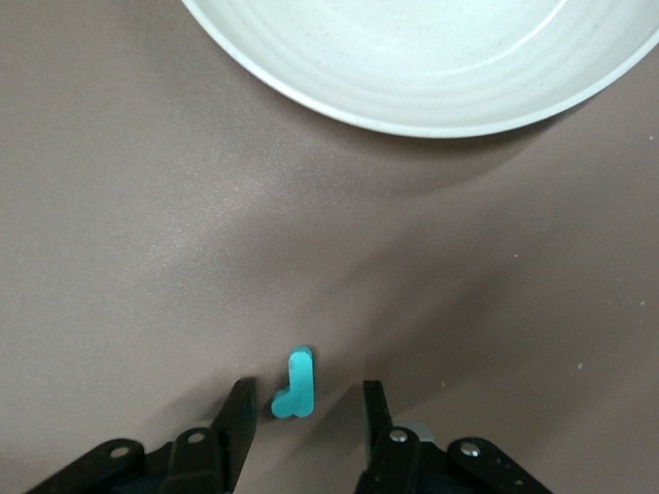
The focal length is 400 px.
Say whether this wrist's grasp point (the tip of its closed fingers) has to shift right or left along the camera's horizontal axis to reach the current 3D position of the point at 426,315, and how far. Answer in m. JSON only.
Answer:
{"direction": "right", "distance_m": 0.048}

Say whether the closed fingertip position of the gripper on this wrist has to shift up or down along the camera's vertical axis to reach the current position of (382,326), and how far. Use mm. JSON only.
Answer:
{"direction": "up", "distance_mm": 33}

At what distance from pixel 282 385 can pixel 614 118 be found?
0.170 m

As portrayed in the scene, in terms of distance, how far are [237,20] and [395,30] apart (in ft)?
0.188

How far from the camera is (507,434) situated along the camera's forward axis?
162 millimetres

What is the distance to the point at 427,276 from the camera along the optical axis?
15.8 centimetres

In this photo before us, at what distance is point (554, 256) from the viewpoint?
0.159 m

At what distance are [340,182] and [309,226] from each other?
0.021m

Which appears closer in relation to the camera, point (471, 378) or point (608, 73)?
point (608, 73)

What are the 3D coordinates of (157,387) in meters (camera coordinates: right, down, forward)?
(-0.068, 0.053, 0.154)

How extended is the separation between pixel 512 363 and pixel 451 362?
0.025 metres

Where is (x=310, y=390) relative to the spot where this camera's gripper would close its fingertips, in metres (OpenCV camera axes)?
(0.002, -0.010, -0.014)

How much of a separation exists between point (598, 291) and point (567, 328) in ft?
0.064

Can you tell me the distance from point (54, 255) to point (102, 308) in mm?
27

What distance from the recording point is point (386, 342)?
0.518 ft

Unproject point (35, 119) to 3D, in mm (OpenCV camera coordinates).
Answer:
(-111, -49, 148)

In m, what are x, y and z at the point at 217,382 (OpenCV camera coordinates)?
(-0.045, 0.051, 0.155)

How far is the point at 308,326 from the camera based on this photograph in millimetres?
156

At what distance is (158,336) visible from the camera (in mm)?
153

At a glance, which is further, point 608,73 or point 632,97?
point 632,97

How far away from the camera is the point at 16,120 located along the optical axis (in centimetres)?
14.7

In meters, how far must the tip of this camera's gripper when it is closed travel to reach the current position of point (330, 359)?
0.023

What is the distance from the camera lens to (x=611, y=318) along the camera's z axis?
161mm

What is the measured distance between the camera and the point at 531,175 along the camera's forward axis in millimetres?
158
